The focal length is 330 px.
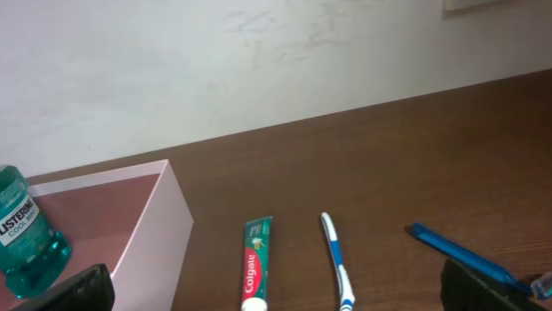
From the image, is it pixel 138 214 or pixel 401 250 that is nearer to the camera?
pixel 401 250

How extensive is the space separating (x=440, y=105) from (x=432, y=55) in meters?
0.095

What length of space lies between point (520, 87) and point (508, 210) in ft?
1.157

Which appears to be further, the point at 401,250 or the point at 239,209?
the point at 239,209

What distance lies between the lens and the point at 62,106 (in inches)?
23.23

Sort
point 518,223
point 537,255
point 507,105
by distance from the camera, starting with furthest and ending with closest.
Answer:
point 507,105 > point 518,223 > point 537,255

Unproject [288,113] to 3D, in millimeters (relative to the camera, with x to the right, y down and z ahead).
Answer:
(25, -80, 624)

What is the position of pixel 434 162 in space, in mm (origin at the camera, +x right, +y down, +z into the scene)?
(206, 9, 423)

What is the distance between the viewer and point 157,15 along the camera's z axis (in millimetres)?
530

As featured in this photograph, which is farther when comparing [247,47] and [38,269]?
[247,47]

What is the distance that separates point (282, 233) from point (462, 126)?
328mm

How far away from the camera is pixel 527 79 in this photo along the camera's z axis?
0.591 metres

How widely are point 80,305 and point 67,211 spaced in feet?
1.223

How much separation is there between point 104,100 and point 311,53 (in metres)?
0.388

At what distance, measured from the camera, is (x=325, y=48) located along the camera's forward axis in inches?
22.46

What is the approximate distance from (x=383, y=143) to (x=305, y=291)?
28.0 cm

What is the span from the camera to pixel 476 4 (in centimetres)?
54.3

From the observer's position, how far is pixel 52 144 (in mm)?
625

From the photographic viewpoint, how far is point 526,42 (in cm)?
58.6

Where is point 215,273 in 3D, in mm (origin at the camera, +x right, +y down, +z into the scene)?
(-62, 120, 325)

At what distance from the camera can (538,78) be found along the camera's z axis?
0.586m

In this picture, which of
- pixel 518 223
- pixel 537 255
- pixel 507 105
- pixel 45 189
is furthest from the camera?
pixel 507 105

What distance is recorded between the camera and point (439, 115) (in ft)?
1.759
